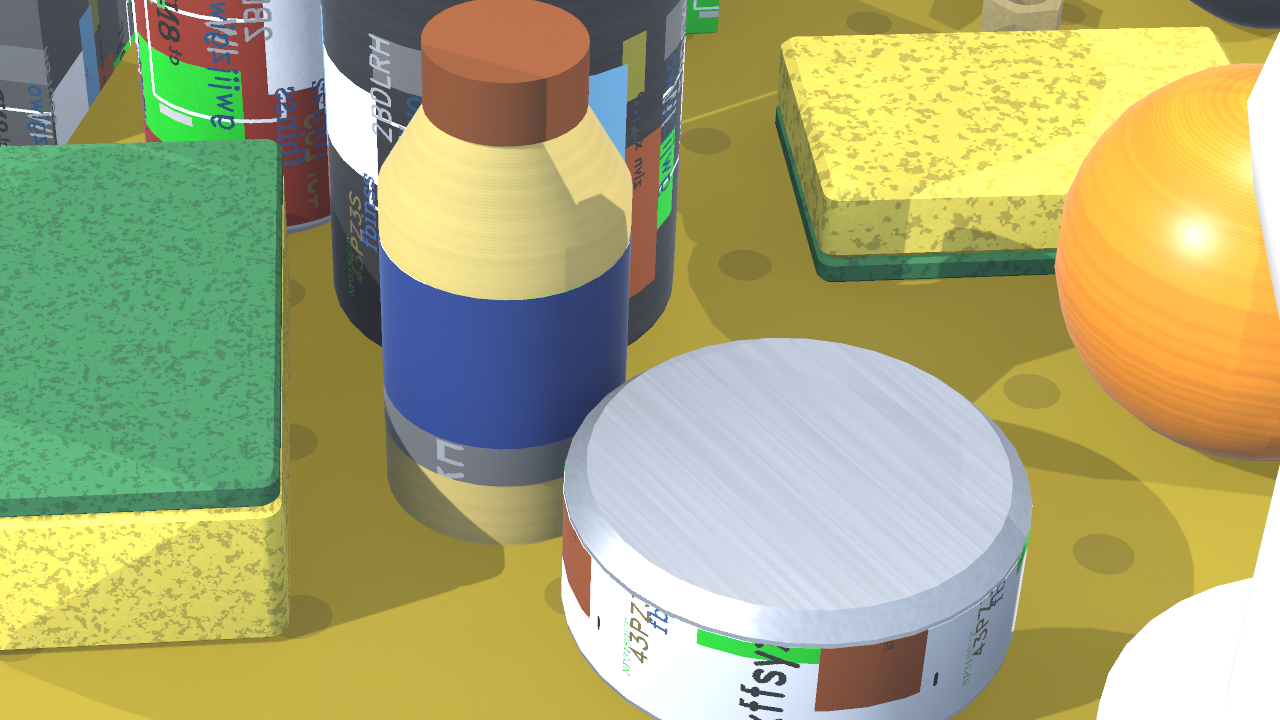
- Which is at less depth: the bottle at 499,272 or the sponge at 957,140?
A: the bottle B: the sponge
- A
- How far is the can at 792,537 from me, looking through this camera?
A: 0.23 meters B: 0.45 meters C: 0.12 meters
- B
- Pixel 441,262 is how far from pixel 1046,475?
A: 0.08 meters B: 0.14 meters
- B
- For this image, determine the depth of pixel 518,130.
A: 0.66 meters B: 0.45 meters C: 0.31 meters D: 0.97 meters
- B
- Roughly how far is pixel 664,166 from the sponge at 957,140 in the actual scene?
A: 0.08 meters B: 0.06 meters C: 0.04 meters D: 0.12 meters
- A
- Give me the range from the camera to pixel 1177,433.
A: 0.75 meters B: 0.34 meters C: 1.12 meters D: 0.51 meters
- D
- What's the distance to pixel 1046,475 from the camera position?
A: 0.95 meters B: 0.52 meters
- B
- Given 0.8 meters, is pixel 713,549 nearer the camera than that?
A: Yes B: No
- A
